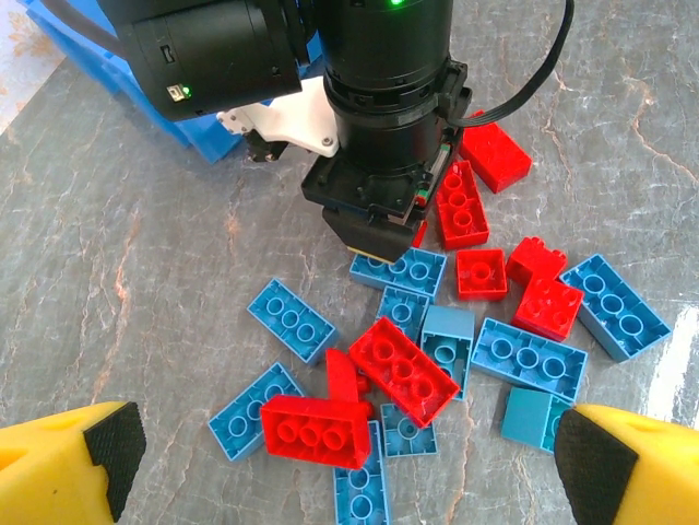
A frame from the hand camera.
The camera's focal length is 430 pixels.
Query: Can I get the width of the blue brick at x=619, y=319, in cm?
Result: I'd put it at 3.7 centimeters.
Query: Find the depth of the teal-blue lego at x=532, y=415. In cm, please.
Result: About 25.2 centimeters from the camera.
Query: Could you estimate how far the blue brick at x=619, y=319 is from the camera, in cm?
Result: Its depth is about 26.6 centimeters.
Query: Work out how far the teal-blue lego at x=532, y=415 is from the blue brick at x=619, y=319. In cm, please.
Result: About 8.3 centimeters.
